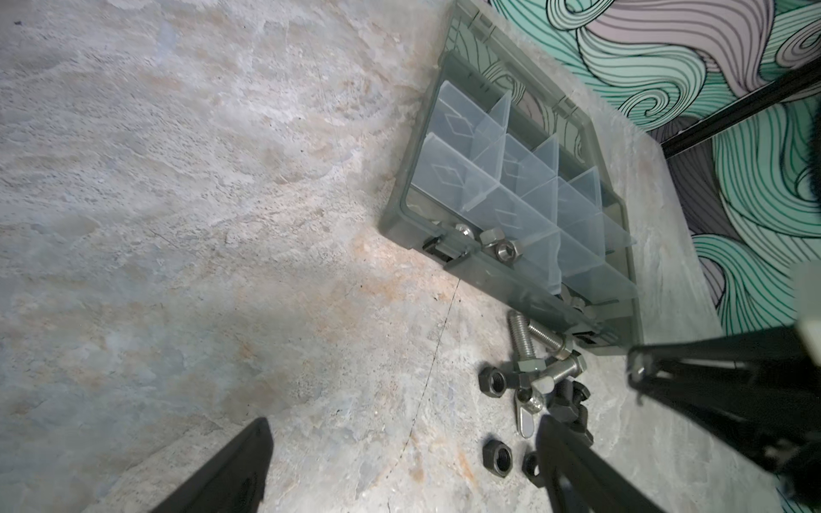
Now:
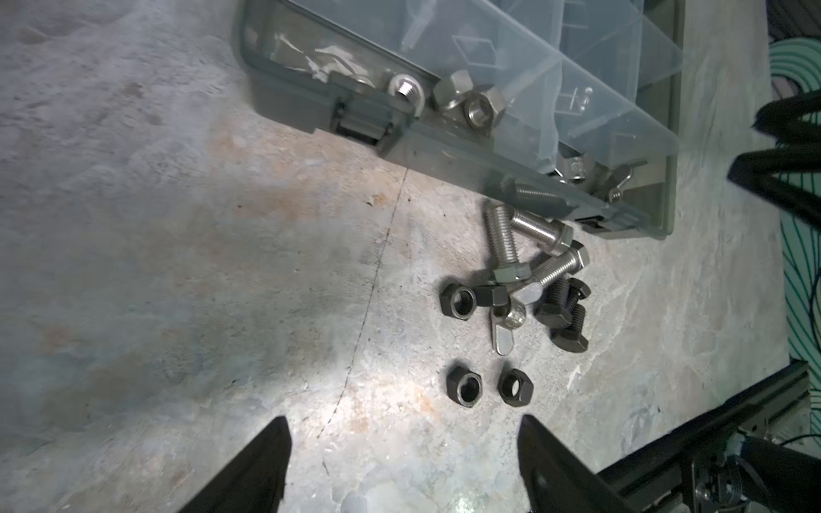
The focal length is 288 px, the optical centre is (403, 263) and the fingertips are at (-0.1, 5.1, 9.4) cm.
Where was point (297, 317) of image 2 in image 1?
[384, 370]
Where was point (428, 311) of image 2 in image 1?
[470, 386]
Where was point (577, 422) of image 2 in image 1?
out of view
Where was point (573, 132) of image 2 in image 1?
[566, 273]
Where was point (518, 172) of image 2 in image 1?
[535, 290]
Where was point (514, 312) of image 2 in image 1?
[535, 398]
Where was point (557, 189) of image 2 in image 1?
[559, 306]
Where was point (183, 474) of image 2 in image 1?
[291, 482]
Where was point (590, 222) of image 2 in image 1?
[584, 337]
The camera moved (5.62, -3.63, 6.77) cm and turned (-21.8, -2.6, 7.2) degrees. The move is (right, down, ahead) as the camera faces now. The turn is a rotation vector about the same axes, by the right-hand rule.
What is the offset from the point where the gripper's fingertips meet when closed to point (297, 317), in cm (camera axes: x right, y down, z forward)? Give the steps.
Same point in image 1: (384, 370)
Lens distortion: small
Without the rotation = (384, 370) rotated by (21.8, 2.6, -7.2) degrees = (404, 257)
Shift in x = 404 − 297 = 107 px
Pixels from centre = 404 − 403 = 1 px
Depth = (focal length × move right − pixels from centre × move ahead) ÷ shift = (288 × 5.62 − 1 × 6.77) ÷ 107 = (1618.56 − 6.77) ÷ 107 = 1611.79 ÷ 107 = 15.1 cm
Right of the camera ≈ -5.5 cm
Down from the camera ≈ 2.6 cm
Offset = (right, down, depth) − fingertips = (-5.5, 2.6, 15.1) − (-0.1, 5.1, 9.4) = (-5.4, -2.5, 5.7) cm
Between the fingers? no
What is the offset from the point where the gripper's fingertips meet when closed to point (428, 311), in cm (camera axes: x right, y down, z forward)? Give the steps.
Same point in image 1: (470, 386)
Lens distortion: small
Without the rotation = (470, 386) rotated by (21.8, 2.6, -7.2) degrees = (486, 261)
Shift in x = 486 − 428 = 58 px
Pixels from centre = 486 − 403 = 83 px
Depth = (focal length × move right − pixels from centre × move ahead) ÷ shift = (288 × 5.62 − 83 × 6.77) ÷ 58 = (1618.56 − 561.91) ÷ 58 = 1056.65 ÷ 58 = 18.2 cm
Right of the camera ≈ 1.6 cm
Down from the camera ≈ 2.8 cm
Offset = (right, down, depth) − fingertips = (1.6, 2.8, 18.2) − (-0.1, 5.1, 9.4) = (1.7, -2.3, 8.8) cm
Between the fingers? no
